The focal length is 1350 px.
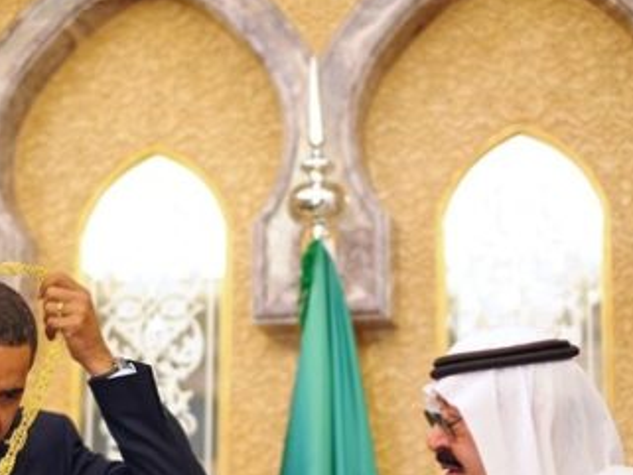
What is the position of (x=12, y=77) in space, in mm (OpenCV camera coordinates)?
(-976, -513, 4318)

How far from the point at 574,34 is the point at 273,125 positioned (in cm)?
97

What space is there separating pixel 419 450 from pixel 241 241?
847 mm

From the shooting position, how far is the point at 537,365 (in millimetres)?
2416

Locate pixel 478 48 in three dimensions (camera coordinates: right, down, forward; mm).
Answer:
(500, -585, 4231)

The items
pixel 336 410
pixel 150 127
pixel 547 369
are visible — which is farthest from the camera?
pixel 150 127

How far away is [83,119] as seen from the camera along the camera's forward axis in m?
4.41

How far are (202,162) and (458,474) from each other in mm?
2034

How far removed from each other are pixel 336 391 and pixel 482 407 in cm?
133

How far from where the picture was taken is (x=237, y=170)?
4271 mm

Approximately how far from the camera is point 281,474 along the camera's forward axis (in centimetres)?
367

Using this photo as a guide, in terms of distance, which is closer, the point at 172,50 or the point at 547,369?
the point at 547,369

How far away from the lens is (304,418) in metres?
3.67

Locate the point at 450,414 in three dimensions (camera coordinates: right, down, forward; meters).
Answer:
(0.25, 0.33, 2.51)

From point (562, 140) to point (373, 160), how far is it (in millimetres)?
576

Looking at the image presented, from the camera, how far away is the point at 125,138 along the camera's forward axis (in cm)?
436

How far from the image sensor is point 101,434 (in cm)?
416

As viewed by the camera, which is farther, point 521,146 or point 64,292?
point 521,146

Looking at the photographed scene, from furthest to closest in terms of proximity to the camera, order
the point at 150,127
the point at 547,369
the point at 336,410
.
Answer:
the point at 150,127, the point at 336,410, the point at 547,369

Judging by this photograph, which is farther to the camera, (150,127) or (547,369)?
(150,127)

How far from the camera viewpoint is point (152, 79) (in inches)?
174

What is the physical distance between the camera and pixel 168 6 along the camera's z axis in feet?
14.7

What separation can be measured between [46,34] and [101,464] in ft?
7.01
